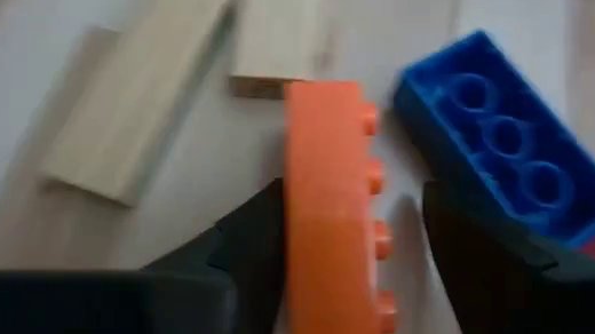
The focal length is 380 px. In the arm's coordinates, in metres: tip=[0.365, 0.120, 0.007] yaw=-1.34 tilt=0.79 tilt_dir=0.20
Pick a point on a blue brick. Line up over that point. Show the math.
Blue brick: at (509, 153)
Going straight down, the gripper lands at: (364, 198)
Offset right in the picture ≈ 0.041 m
Offset up in the picture ≈ 0.011 m
Picture right, in the arm's axes = (cos(yaw), sin(yaw)) = (cos(-1.34), sin(-1.34)) = (0.229, -0.973)
Picture up, in the arm's axes = (-sin(yaw), cos(yaw)) = (0.973, 0.229)
Move = offset right × picture right + offset up × picture up = 0.041 × (0.229, -0.973) + 0.011 × (0.973, 0.229) = (0.020, -0.037) m
New position = tip + move = (0.365, 0.120) + (0.020, -0.037) = (0.385, 0.083) m
Length of the move = √(0.020² + (-0.037)²) = 0.042 m
Lined up already (within 0.02 m)? 0.042 ≥ 0.02, so no
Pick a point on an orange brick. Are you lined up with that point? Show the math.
Orange brick: at (333, 209)
Going straight down, the gripper lands at: (364, 198)
Offset right in the picture ≈ -0.010 m
Offset up in the picture ≈ -0.009 m
Picture right, in the arm's axes = (cos(yaw), sin(yaw)) = (cos(-1.34), sin(-1.34)) = (0.229, -0.973)
Picture up, in the arm's axes = (-sin(yaw), cos(yaw)) = (0.973, 0.229)
Move = offset right × picture right + offset up × picture up = -0.010 × (0.229, -0.973) + (-0.009) × (0.973, 0.229) = (-0.011, 0.008) m
New position = tip + move = (0.365, 0.120) + (-0.011, 0.008) = (0.354, 0.128) m
Length of the move = √((-0.011)² + 0.008²) = 0.014 m
Lined up (within 0.02 m)? 0.014 < 0.02, so yes
